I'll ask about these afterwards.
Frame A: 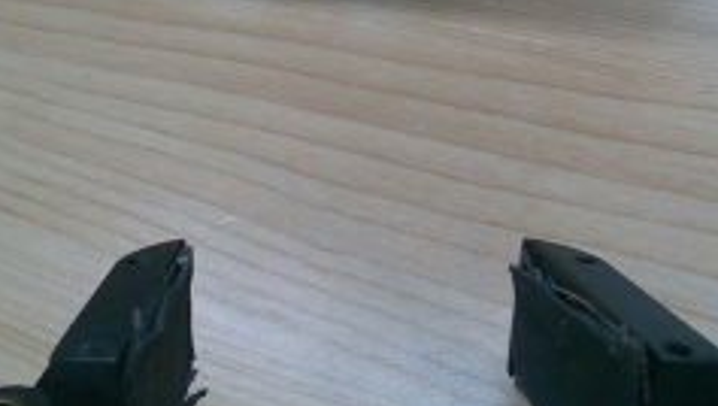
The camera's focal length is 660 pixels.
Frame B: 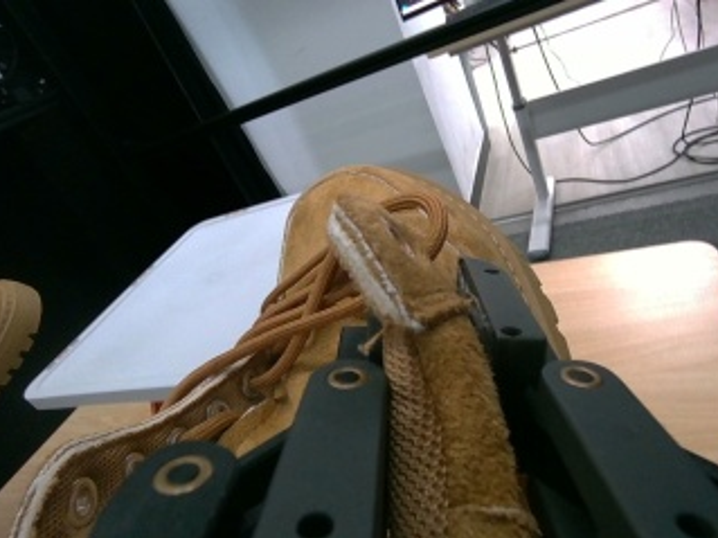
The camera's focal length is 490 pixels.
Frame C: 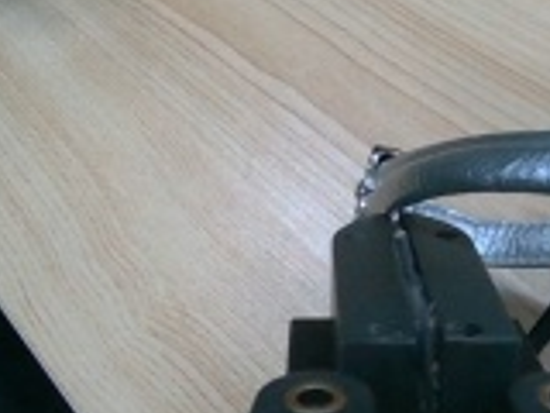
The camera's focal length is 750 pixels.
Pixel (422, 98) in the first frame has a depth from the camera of 0.165 meters.
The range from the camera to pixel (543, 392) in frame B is 0.071 meters.
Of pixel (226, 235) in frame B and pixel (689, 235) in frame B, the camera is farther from pixel (689, 235) in frame B.
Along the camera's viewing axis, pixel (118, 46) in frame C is 0.223 meters out.
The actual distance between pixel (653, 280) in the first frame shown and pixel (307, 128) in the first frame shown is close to 0.084 meters.
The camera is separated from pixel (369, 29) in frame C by 0.204 meters.
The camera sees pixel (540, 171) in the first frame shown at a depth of 0.147 meters.
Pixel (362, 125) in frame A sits 0.163 meters from the camera.
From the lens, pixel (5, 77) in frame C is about 0.227 meters away.
